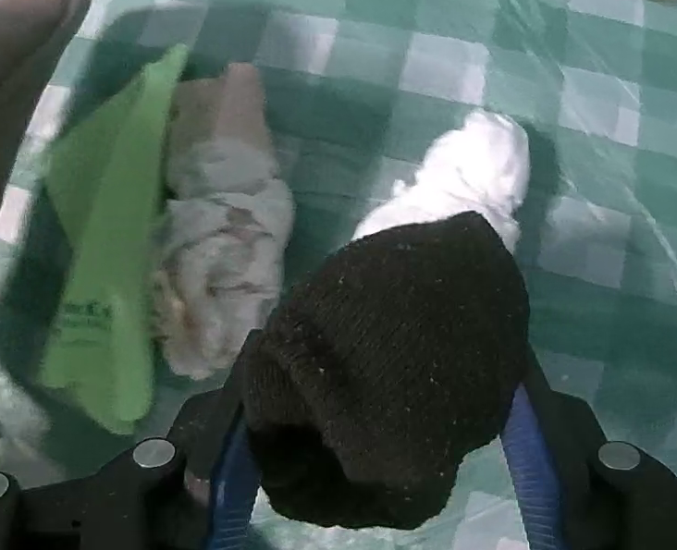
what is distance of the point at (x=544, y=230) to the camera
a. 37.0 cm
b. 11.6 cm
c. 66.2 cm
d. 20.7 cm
d
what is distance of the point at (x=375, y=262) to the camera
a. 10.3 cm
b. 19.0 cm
a
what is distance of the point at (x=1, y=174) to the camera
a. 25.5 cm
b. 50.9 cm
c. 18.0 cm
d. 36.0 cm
c
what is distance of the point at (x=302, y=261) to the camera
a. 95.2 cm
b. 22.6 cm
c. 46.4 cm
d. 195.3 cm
b
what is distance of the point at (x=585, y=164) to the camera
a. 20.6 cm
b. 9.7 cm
a
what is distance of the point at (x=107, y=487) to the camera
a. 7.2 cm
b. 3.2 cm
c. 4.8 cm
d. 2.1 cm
a
